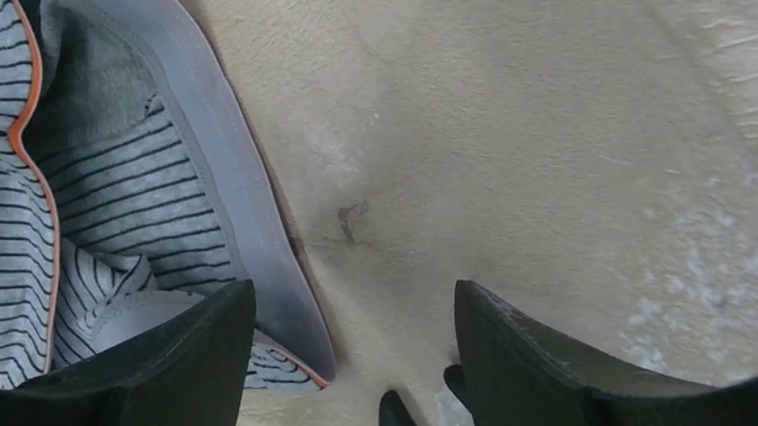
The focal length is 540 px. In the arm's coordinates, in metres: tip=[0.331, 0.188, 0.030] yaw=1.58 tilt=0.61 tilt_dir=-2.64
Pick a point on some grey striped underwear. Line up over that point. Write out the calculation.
Grey striped underwear: pixel (10, 127)
Spot straight below the gripper: (374, 259)
Error right in the picture: about -0.109 m
Error up in the picture: about 0.042 m
Picture right, in the arm's axes = (cos(yaw), sin(yaw)) = (cos(1.58), sin(1.58)) = (-0.009, 1.000)
Picture up, in the arm's axes = (-sin(yaw), cos(yaw)) = (-1.000, -0.009)
Move = error right * picture right + error up * picture up = -0.109 * (-0.009, 1.000) + 0.042 * (-1.000, -0.009) = (-0.041, -0.109) m
Target = tip + move = (0.331, 0.188) + (-0.041, -0.109) = (0.290, 0.079) m
Distance to move = sqrt((-0.041)^2 + (-0.109)^2) = 0.116 m
Lined up to begin with (within 0.02 m)? 0.116 >= 0.02, so no
